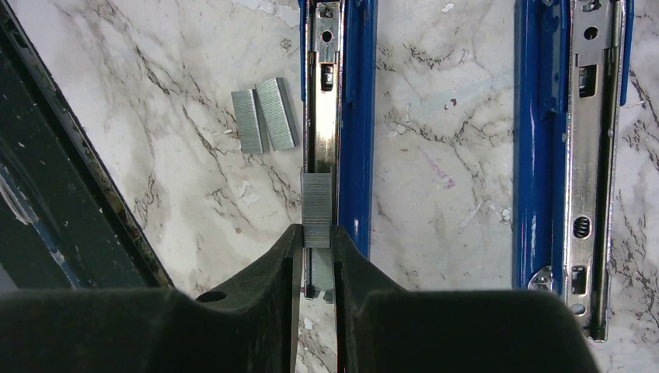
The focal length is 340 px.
Operator: Set the gripper width for the short ribbed silver-grey strip at pixel [270, 89]: how wide is it? Reply in plain English.
Robot: It's about 1.4 centimetres across.
Operator: I'd like the distance from the camera to the short ribbed silver-grey strip at pixel [270, 89]. Reply in plain English.
Robot: The short ribbed silver-grey strip at pixel [270, 89] sits about 16.6 centimetres away.
Operator: How long is the short ribbed silver-grey strip at pixel [270, 89]? Reply in plain English.
Robot: I'd put the short ribbed silver-grey strip at pixel [270, 89] at 3.5 centimetres.
